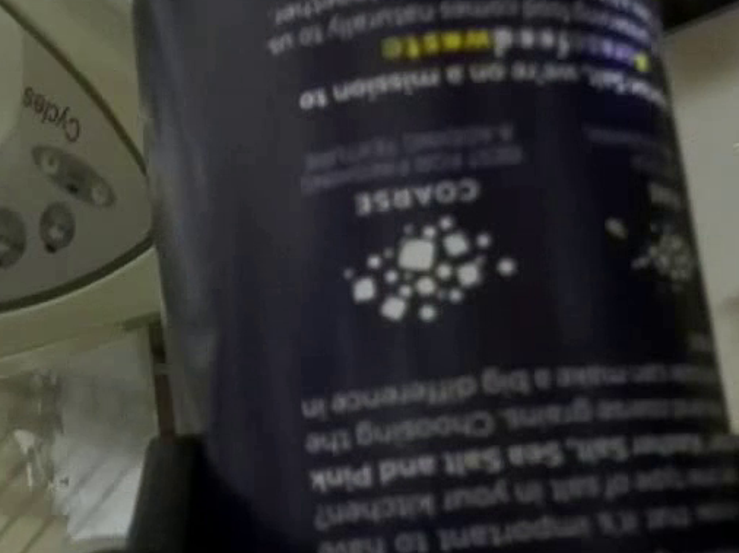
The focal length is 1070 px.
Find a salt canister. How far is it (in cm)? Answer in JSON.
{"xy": [428, 181], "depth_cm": 13.2}
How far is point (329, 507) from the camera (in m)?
0.129
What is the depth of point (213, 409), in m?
0.144
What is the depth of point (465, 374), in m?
0.127
